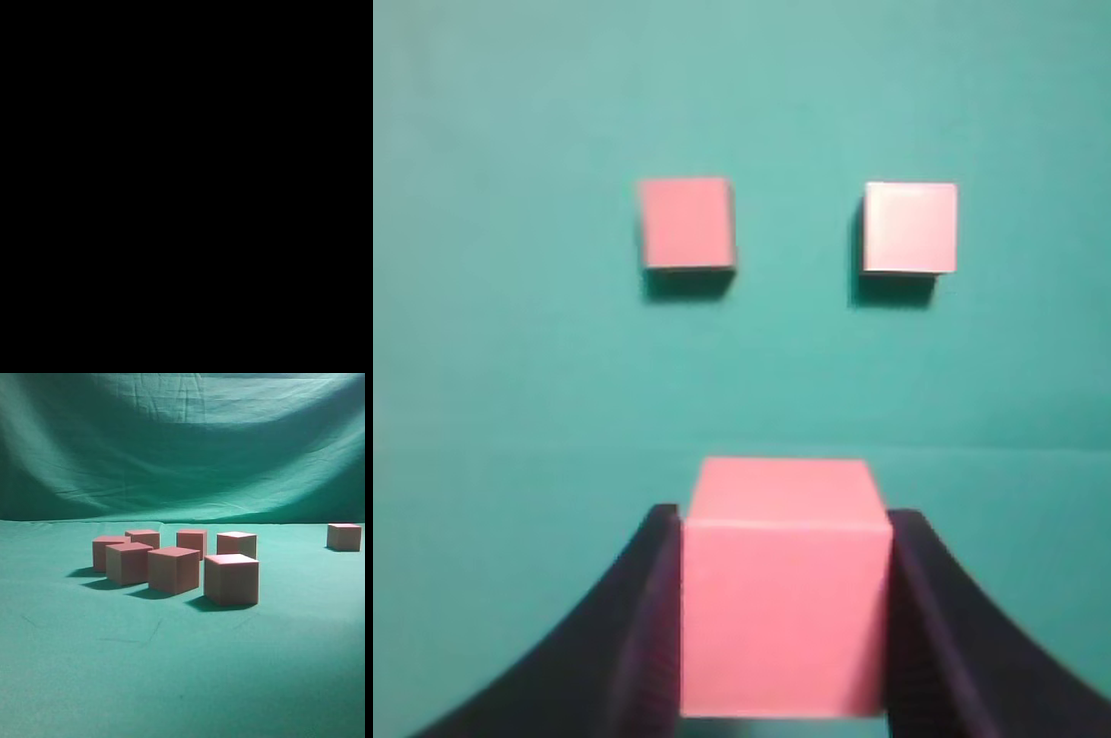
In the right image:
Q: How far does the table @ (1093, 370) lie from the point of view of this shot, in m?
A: 0.290 m.
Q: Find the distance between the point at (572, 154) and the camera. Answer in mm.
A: 297 mm.
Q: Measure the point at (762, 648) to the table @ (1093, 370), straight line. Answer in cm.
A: 22.9 cm.
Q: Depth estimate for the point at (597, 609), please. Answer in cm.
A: 8.8 cm.
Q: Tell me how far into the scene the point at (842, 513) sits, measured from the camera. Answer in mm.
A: 112 mm.
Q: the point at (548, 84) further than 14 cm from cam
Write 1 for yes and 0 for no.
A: 1
